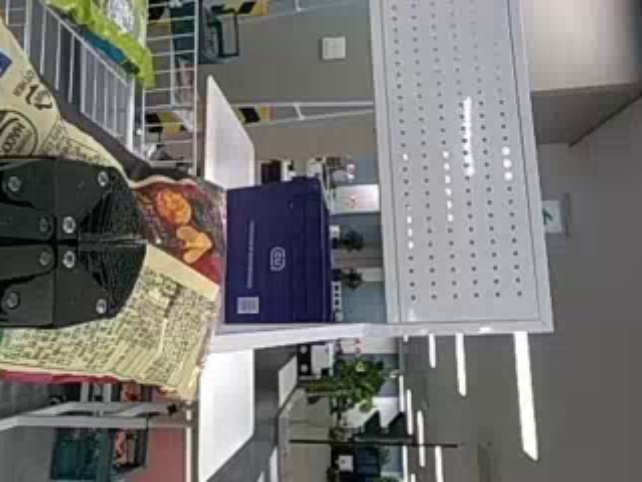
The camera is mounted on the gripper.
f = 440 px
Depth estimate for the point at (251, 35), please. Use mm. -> Maybe 2436 mm.
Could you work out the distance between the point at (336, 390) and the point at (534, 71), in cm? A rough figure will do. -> They're about 629 cm apart.
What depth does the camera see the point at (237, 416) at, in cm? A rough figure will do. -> I'd estimate 149 cm.
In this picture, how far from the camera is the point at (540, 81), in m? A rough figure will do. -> The depth is 2.24 m.
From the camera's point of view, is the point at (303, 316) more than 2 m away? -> no
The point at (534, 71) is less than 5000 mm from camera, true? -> yes
